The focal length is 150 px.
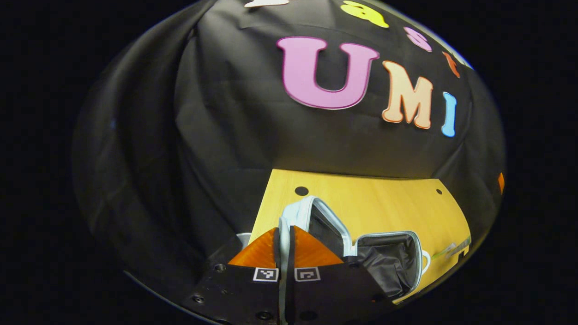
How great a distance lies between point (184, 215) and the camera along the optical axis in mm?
509

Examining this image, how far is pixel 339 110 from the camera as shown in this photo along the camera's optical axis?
1.534ft

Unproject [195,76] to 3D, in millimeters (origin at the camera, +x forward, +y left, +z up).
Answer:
(376, 347, 365)

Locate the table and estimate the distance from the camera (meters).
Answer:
(383, 204), 0.499 meters

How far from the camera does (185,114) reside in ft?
1.471

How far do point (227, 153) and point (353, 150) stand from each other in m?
0.536

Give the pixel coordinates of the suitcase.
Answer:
(388, 261)

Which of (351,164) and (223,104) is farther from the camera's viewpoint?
(351,164)

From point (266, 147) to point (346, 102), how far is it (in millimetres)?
364

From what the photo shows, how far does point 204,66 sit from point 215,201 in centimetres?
73.9

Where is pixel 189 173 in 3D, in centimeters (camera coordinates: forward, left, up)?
(54.5, 43.9, -5.3)

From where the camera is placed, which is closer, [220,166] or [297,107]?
[297,107]

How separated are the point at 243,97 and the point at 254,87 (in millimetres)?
57

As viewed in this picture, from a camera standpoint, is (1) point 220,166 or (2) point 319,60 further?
(1) point 220,166

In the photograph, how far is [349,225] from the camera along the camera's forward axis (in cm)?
42.5

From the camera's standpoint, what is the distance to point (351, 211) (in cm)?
48.1

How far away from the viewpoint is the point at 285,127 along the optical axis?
53.0 cm

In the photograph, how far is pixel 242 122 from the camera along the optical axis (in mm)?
518

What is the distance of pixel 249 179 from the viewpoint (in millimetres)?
695
